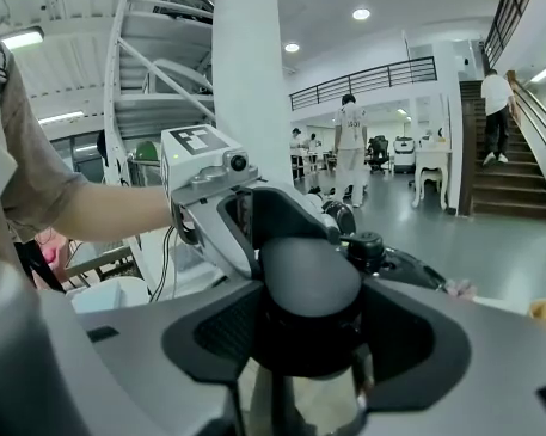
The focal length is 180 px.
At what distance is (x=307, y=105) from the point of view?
624.9 cm

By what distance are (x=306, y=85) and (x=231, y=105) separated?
289.83 inches

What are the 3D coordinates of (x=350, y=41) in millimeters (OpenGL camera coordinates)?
(2478, 6262, -4129)

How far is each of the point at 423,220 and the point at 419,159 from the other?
0.797 m

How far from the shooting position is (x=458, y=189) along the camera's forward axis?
1.332 metres

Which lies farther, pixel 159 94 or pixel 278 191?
pixel 159 94

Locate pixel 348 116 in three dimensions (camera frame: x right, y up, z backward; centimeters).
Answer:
(91.5, 127.4, -188.9)

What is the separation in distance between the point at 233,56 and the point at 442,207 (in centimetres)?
260.2

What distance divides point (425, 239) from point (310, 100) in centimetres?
689.0

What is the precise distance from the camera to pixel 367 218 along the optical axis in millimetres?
2019

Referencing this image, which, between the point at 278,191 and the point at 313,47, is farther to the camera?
the point at 313,47

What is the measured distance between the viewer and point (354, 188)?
7.589 ft

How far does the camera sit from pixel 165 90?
70.3cm

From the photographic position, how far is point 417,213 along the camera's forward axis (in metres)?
1.775

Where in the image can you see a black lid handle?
(368, 243)

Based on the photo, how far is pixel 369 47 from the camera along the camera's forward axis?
3819 mm

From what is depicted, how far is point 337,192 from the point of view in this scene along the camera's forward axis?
8.085 feet
